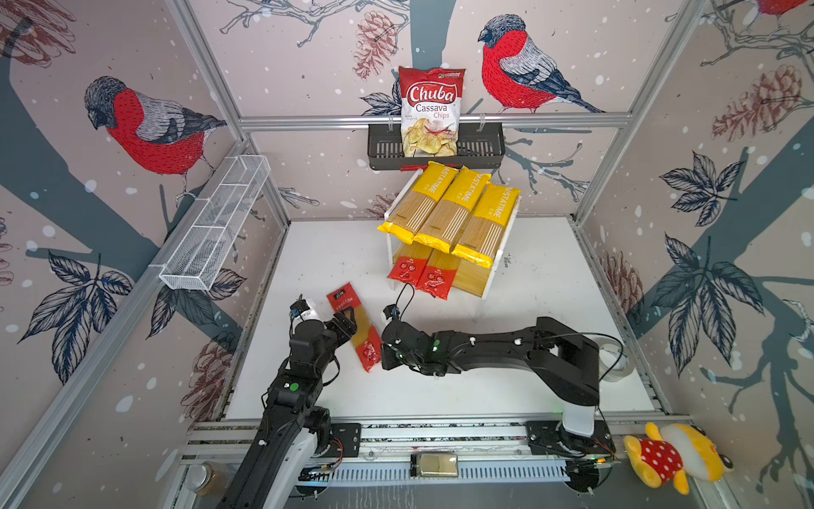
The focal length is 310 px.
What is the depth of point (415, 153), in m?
0.90
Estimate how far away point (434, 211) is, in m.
0.77
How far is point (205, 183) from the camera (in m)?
0.83
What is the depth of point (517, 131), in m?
1.01
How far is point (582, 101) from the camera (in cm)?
92.9
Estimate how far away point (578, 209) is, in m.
1.24
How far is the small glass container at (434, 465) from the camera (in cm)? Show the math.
True span ≈ 10.6 cm
Opposite edges: (410, 465), (458, 465)
Span in the image = 458 − 410 = 48 px
Distance = focal length × true span / span in the image = 310 × 10.6 / 48 = 68.5 cm
